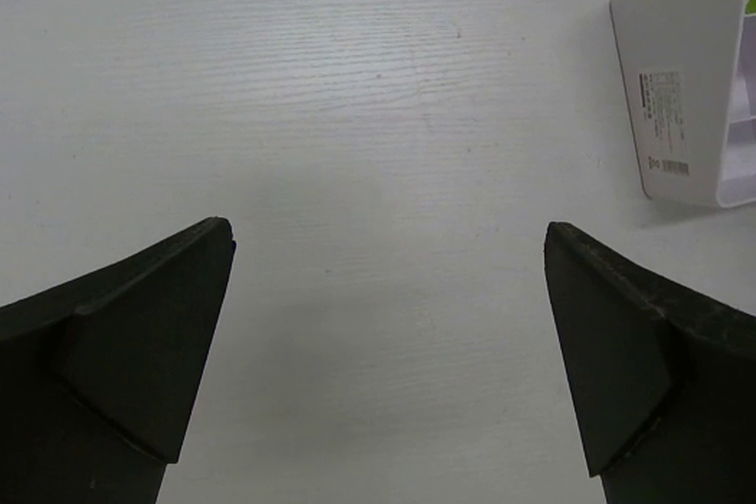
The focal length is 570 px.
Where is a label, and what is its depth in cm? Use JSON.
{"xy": [664, 143], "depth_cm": 34.3}
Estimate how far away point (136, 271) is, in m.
0.10
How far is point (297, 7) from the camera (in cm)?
34.8
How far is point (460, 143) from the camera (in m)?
0.36
